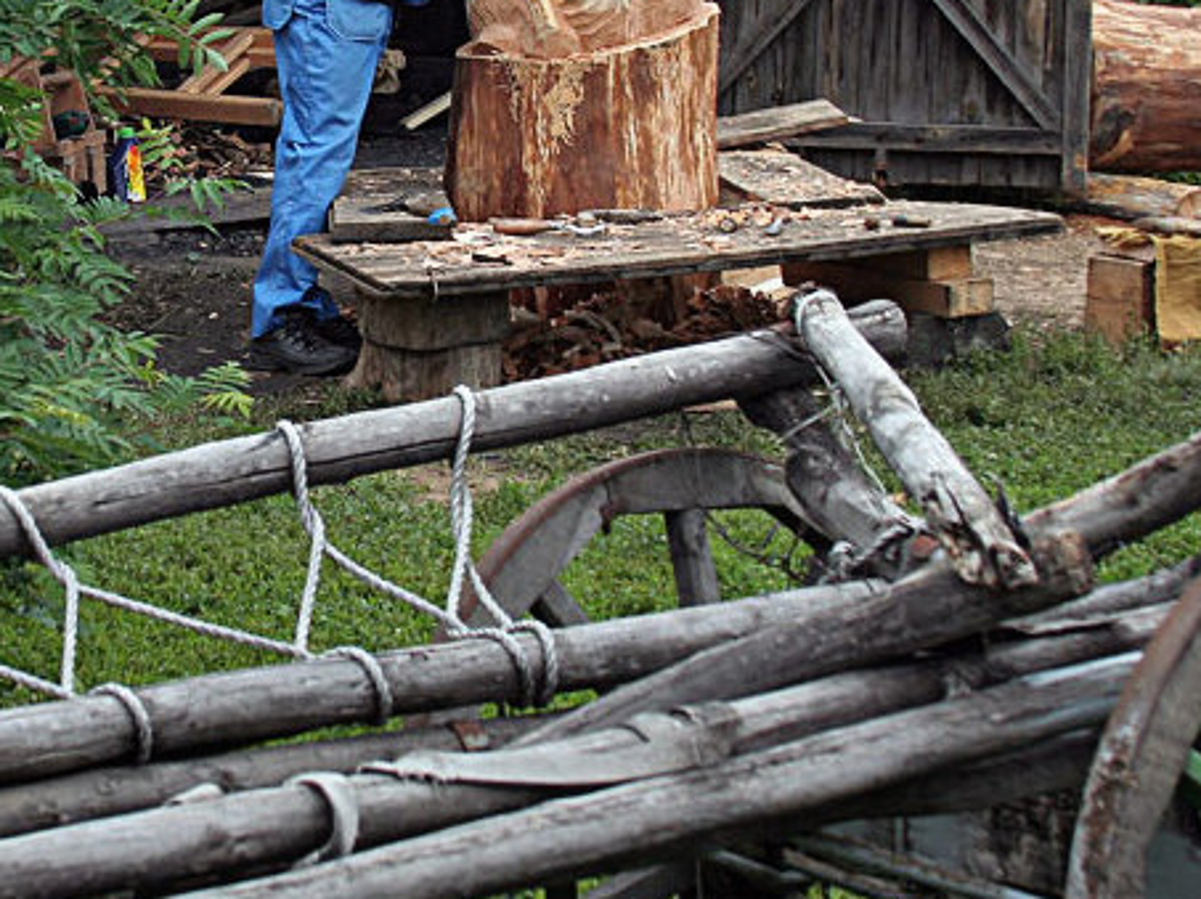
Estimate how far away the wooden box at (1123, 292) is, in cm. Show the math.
Edges: (1118, 251), (1118, 345)
Actual size ≈ 30.5 cm
Size in pixels = 345 - 251 = 94 px
Focal length ≈ 2250 px
Distance from the camera = focal length * actual size / size in pixels = 2250 * 30.5 / 94 = 730.1 cm
